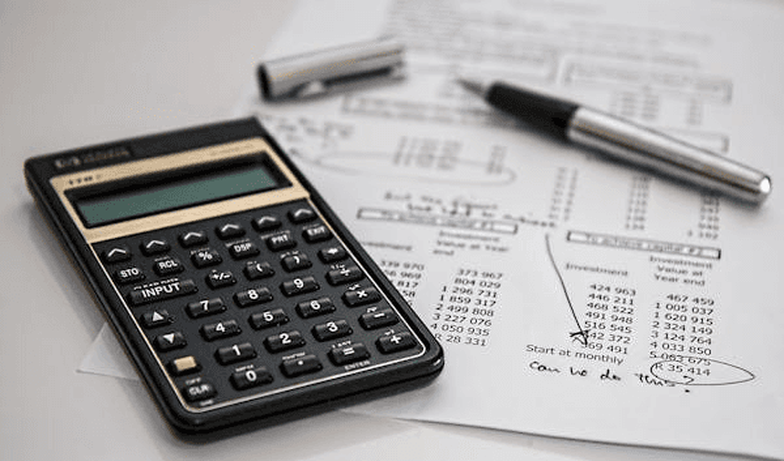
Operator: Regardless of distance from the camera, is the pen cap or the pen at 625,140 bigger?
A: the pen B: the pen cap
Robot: A
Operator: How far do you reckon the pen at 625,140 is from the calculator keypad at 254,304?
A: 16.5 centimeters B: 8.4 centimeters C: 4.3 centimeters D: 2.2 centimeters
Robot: A
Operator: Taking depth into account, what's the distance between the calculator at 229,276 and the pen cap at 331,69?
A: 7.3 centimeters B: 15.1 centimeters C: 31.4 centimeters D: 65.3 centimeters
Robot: B
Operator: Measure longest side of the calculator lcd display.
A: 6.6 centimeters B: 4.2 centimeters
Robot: A
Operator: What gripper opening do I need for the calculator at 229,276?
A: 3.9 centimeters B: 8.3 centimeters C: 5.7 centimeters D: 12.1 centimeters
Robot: B
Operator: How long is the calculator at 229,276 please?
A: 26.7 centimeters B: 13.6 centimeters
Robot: B
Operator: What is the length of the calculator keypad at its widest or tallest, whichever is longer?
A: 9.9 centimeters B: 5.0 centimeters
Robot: A
